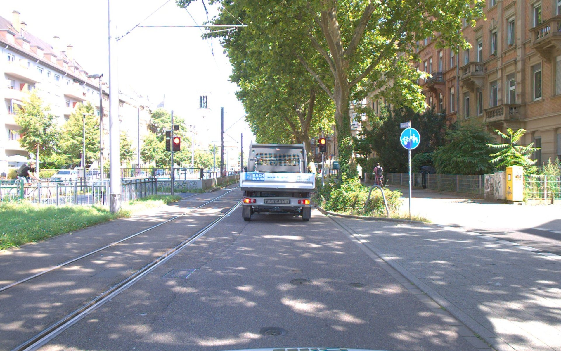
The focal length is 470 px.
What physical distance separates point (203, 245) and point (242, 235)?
1.73m

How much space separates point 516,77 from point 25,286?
29.9 m

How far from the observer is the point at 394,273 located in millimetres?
7226

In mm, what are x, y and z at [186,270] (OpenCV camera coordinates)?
(-1486, 1396, 7106)

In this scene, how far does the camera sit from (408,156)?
36.6 m

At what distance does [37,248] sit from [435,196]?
1864 cm

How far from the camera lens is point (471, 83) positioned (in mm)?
35520

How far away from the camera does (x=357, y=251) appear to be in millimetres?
9031

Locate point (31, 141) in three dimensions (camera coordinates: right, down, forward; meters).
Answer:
(-23.44, -2.72, 43.63)

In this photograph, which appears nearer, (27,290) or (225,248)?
(27,290)

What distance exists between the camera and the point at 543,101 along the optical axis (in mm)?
26664

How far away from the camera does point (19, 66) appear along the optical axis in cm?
5870

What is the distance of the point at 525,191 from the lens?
17.5 m

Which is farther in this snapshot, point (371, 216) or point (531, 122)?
point (531, 122)

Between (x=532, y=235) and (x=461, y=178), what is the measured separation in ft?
55.7

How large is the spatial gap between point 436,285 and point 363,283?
3.17 ft

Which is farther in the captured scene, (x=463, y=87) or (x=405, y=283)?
(x=463, y=87)

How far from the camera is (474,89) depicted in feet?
116

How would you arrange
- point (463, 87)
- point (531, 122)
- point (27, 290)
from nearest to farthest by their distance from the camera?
point (27, 290) < point (531, 122) < point (463, 87)

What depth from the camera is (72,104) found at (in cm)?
7463

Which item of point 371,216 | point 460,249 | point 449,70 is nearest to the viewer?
point 460,249

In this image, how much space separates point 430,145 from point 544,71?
11451mm

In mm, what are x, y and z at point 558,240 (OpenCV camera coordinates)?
(5633, 1332, 9728)
